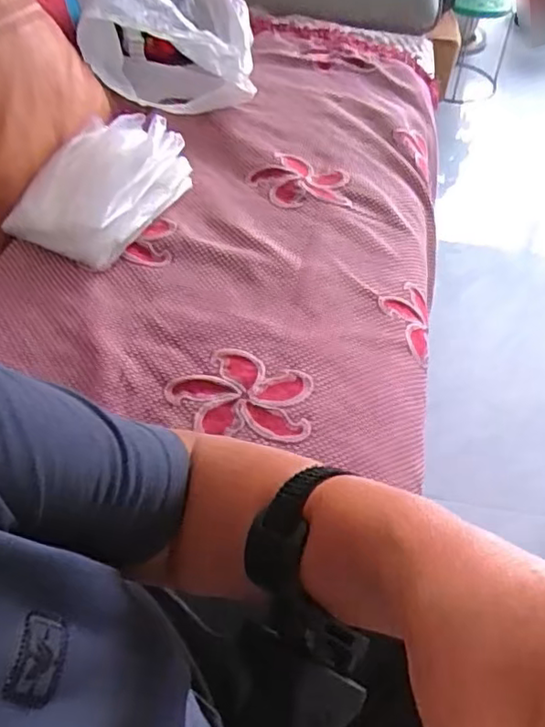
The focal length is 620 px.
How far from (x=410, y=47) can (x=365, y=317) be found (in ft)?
2.412

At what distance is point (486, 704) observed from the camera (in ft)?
0.459

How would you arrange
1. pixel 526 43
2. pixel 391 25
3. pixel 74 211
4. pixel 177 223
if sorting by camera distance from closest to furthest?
pixel 74 211
pixel 177 223
pixel 391 25
pixel 526 43

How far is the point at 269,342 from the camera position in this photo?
0.732m

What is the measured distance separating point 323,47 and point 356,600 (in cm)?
115.9

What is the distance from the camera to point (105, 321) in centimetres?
73.8

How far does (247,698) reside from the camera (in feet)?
1.449

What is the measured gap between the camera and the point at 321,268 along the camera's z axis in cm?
80.9

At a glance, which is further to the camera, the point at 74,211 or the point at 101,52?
the point at 101,52

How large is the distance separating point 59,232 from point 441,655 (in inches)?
28.18

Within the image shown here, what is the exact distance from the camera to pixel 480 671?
14.5 cm

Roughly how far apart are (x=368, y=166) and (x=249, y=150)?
0.189m

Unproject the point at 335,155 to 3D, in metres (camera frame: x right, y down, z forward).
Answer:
(0.099, -0.326, 0.980)

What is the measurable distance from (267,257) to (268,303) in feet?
0.277

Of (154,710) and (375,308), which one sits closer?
(154,710)

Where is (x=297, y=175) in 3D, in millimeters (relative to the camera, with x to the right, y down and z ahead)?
(38, -276, 920)

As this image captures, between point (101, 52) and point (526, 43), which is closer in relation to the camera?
point (101, 52)

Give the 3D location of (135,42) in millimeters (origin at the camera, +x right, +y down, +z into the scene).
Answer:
(-216, -511, 1031)

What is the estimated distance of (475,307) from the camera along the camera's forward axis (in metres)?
1.375

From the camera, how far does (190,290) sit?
77.4 centimetres

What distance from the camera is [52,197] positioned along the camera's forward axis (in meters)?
0.773

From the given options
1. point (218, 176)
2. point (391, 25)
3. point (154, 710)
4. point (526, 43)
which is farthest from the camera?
point (526, 43)

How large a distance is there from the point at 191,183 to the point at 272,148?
5.97 inches
